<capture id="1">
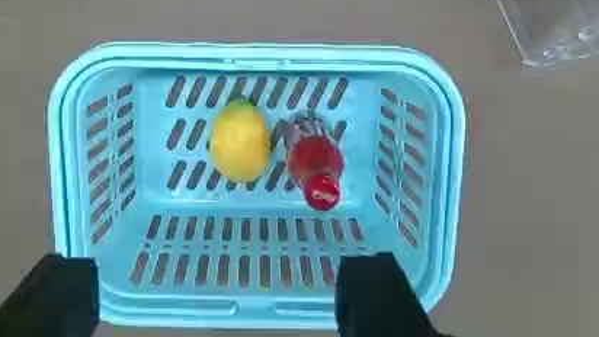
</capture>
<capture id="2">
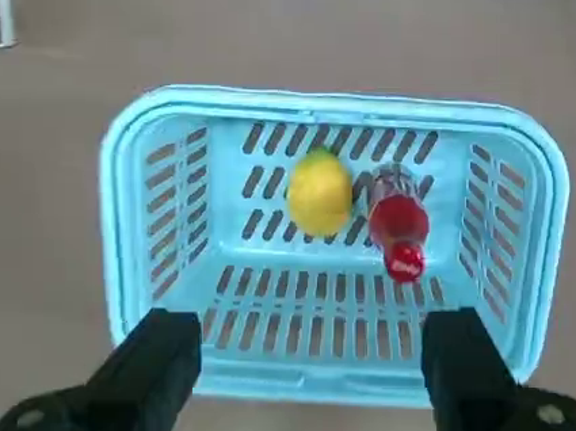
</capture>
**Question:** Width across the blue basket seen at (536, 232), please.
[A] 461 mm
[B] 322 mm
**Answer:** B

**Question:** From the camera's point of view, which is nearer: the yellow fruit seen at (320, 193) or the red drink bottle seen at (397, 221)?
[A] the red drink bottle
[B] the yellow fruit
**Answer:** A

